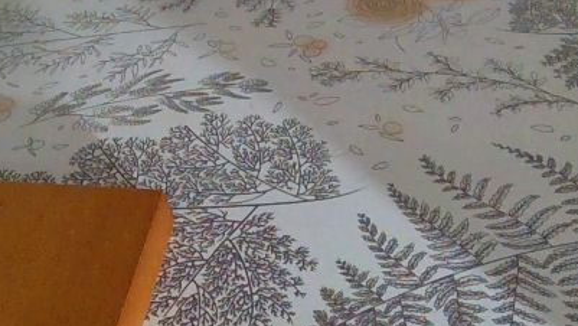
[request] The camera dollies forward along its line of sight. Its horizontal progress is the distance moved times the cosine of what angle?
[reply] 47°
